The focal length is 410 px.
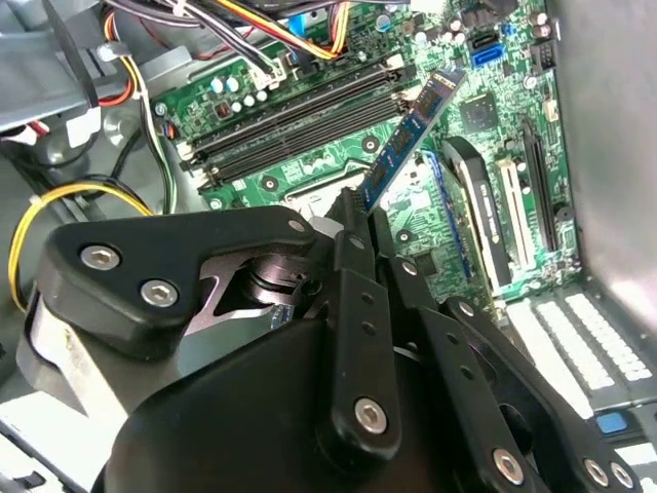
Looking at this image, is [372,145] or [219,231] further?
[372,145]

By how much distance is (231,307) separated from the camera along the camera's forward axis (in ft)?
0.352

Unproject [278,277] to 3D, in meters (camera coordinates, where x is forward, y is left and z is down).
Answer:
(0.115, 0.014, 0.010)

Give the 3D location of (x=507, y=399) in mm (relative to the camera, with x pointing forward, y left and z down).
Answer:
(102, -45, 39)

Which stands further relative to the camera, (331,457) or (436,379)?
(436,379)

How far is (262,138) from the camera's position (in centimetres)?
26.7

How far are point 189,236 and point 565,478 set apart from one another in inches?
3.60

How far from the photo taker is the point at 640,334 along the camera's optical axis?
0.854ft

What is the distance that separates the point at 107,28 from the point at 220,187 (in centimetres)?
11.2

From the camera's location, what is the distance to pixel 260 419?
0.211ft

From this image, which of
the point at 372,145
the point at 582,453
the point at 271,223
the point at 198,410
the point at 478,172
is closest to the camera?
the point at 198,410

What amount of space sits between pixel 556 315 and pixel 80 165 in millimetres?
372

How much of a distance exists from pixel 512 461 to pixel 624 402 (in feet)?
0.731

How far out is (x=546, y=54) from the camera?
237mm

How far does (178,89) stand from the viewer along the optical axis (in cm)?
25.9

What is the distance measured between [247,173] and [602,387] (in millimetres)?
263

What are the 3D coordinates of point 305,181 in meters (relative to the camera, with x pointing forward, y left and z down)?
(0.287, 0.015, -0.044)

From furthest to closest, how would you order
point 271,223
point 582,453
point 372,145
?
1. point 372,145
2. point 271,223
3. point 582,453

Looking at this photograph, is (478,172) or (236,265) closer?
(236,265)

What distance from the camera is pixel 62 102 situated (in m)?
0.182

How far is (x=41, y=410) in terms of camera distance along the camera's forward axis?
0.196 meters

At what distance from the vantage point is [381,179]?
166mm
